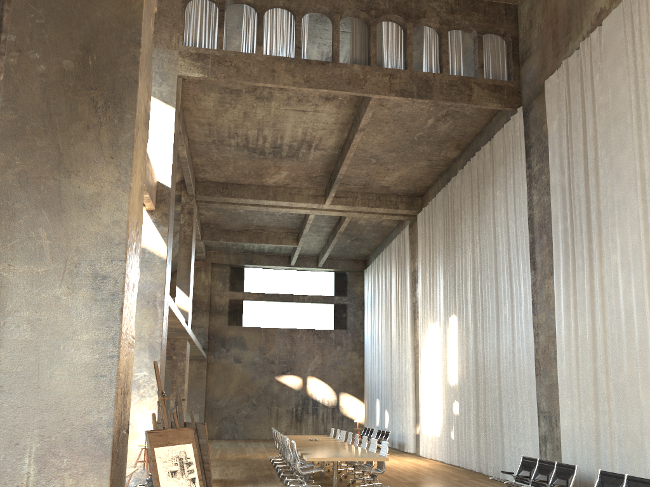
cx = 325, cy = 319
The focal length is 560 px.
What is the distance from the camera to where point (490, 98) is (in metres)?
13.2

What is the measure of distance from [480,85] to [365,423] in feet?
58.7

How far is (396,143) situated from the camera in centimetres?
1635

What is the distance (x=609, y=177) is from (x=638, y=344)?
3000mm

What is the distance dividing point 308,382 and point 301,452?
54.7 feet

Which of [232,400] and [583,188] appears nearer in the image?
[583,188]

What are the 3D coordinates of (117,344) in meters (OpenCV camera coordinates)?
(-1.67, 0.20, 4.48)

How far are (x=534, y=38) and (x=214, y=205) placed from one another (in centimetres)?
1167

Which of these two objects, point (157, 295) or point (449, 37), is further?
point (449, 37)

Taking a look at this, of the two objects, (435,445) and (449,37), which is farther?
(435,445)

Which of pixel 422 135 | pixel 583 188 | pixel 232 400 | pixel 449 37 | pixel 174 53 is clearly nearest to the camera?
pixel 583 188

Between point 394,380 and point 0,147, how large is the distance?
63.4 ft

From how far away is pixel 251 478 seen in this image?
43.5 feet

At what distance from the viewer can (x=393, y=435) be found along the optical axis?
73.5 feet

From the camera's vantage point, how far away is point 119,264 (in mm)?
4580

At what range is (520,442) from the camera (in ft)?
41.0

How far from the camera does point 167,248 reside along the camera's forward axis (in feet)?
37.9

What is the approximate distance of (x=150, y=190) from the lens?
35.4 feet

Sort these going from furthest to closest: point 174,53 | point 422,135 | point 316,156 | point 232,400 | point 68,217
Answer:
point 232,400 > point 316,156 > point 422,135 > point 174,53 > point 68,217

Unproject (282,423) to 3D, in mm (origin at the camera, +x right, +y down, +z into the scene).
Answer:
(-2138, 5216, 27841)

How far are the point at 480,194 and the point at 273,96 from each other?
5990 millimetres

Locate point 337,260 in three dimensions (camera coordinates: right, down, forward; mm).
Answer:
(648, -3069, 29207)

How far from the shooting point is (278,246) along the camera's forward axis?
27161mm
